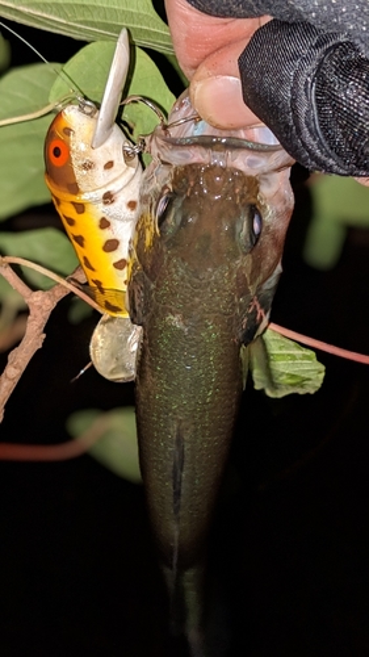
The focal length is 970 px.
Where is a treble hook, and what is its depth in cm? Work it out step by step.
Location: (162, 122)
Endpoints: (124, 147), (198, 114)
Apparent size = sqrt((198 - 124)**2 + (147 - 114)**2) = 81 px
Real size ~ 2.3 cm
Distance from the camera = focal length * real size / apparent size = 970 * 2.3 / 81 = 27.5 cm
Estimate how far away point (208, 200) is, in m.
0.253
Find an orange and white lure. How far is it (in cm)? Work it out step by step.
Location: (100, 209)
Endpoints: (116, 380), (121, 33)
Apparent size = sqrt((121 - 116)**2 + (380 - 33)**2) = 347 px
Real size ~ 10.1 cm
Distance from the camera = focal length * real size / apparent size = 970 * 10.1 / 347 = 28.2 cm
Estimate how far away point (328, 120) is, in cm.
21.6
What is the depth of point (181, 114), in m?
0.263
